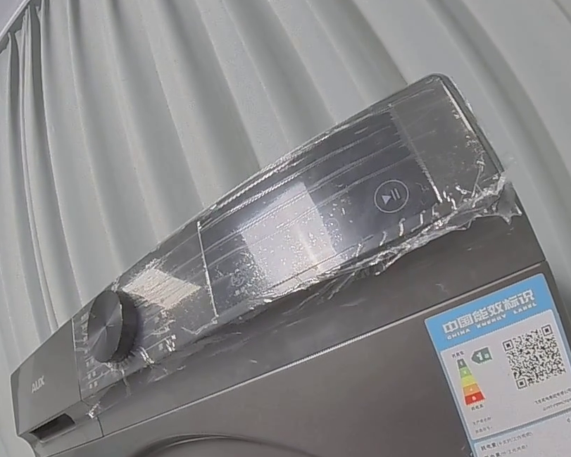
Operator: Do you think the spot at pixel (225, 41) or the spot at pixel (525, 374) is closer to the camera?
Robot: spot at pixel (525, 374)
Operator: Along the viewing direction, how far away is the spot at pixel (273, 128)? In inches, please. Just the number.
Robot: 35.6
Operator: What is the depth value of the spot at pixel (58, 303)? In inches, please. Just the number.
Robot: 44.2
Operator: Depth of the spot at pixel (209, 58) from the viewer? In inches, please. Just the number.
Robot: 42.8
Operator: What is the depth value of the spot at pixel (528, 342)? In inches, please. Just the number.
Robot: 6.0
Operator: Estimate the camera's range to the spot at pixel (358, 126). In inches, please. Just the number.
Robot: 8.7
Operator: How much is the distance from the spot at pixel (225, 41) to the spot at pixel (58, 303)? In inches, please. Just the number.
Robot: 38.0
